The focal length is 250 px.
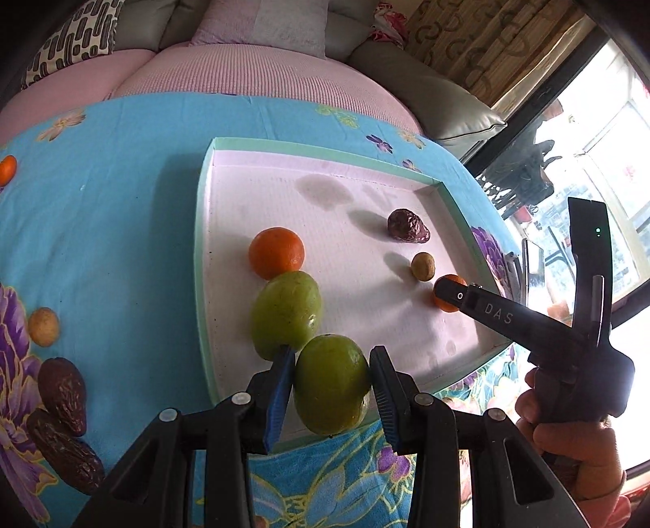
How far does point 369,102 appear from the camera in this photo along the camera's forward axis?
0.452m

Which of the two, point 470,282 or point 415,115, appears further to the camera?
point 415,115

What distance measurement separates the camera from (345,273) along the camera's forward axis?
0.657 feet

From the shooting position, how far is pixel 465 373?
0.182 meters

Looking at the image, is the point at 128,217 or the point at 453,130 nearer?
the point at 128,217

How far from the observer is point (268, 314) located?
4.96 inches

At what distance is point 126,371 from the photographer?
105mm

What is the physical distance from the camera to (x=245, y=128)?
0.785ft

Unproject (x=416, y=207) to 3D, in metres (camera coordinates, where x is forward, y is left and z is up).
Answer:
(0.295, -0.111, 0.101)

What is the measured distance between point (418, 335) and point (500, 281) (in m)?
0.233

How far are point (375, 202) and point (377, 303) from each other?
0.403ft

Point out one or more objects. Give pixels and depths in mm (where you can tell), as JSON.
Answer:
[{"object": "green fruit", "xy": [331, 389], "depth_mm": 100}, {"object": "tray", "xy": [203, 260]}]

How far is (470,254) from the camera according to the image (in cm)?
28.1

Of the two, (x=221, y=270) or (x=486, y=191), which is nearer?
(x=221, y=270)

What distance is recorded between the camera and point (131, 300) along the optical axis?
0.123m

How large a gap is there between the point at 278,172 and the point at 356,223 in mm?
92

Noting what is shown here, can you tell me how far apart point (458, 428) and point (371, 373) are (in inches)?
2.02

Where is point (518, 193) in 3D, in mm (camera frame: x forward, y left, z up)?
(990, -1019, 502)
